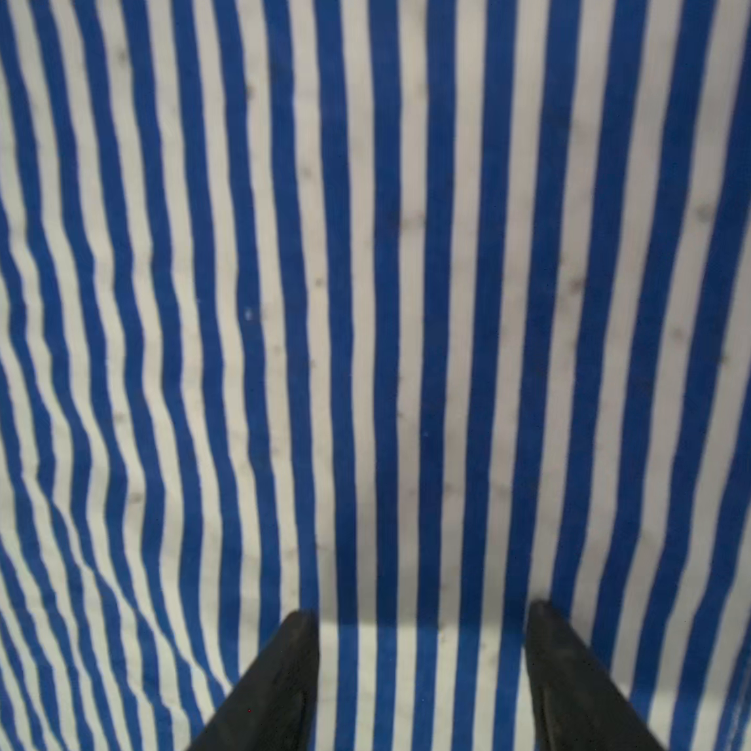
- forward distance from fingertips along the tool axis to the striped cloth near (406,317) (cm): 2.0
